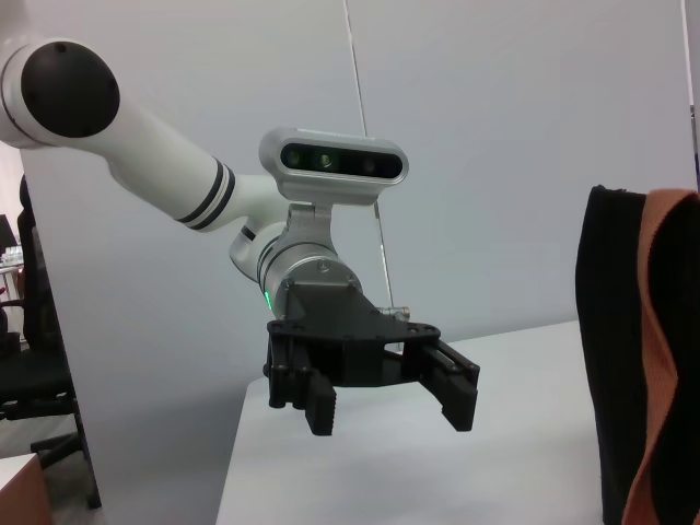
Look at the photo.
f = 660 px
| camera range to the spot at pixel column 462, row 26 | 78.2 centimetres |
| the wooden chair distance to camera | not in the image |
